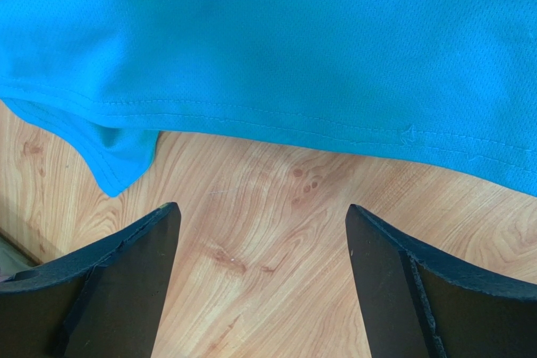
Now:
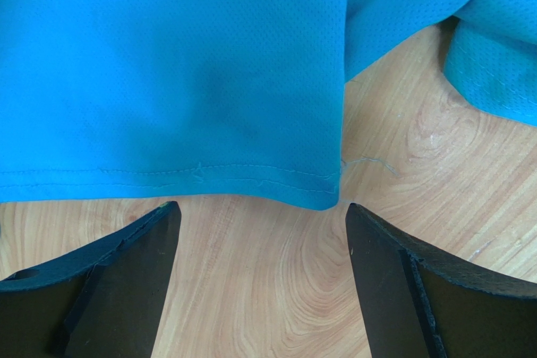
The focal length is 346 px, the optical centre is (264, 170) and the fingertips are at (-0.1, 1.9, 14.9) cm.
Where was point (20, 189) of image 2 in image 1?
[207, 121]
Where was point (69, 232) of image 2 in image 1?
[222, 174]
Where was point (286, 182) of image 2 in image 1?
[510, 163]
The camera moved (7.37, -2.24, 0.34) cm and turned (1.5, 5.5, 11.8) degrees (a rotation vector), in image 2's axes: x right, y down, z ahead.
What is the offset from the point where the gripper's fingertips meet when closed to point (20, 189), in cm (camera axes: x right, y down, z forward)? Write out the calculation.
In image 1: (207, 121)
Lens distortion: small
Corrected for the turn = (207, 121) rotated by (-1.5, -5.5, -11.8) degrees = (165, 146)
Parallax in x = 165 - 20 = 145 px
Pixels from centre = 165 - 264 = -99 px
Depth = (focal length * move right - pixels from centre * move ahead) / parallax = (346 * 7.37 - (-99) * 0.34) / 145 = (2550.02 - (-33.66)) / 145 = 2583.68 / 145 = 17.8 cm
Right of the camera = (x - centre x) * depth / focal length = (20 - 264) * 17.8 / 346 = -12.6 cm
Down from the camera = (y - centre y) * depth / focal length = (189 - 170) * 17.8 / 346 = 1.0 cm
From the fingertips = (right, down, depth) - fingertips = (-12.6, 1.0, 17.8) - (-0.1, 1.9, 14.9) = (-12.5, -0.9, 2.9) cm
Between the fingers? no
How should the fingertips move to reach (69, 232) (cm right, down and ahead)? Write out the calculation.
In image 1: (222, 174)
Lens distortion: small
Corrected for the turn = (222, 174) rotated by (-1.5, -5.5, -11.8) degrees = (191, 195)
Parallax in x = 191 - 69 = 122 px
Pixels from centre = 191 - 264 = -73 px
Depth = (focal length * move right - pixels from centre * move ahead) / parallax = (346 * 7.37 - (-73) * 0.34) / 122 = (2550.02 - (-24.82)) / 122 = 2574.84 / 122 = 21.1 cm
Right of the camera = (x - centre x) * depth / focal length = (69 - 264) * 21.1 / 346 = -11.9 cm
Down from the camera = (y - centre y) * depth / focal length = (232 - 170) * 21.1 / 346 = 3.8 cm
From the fingertips = (right, down, depth) - fingertips = (-11.9, 3.8, 21.1) - (-0.1, 1.9, 14.9) = (-11.8, 1.9, 6.2) cm
Between the fingers? no
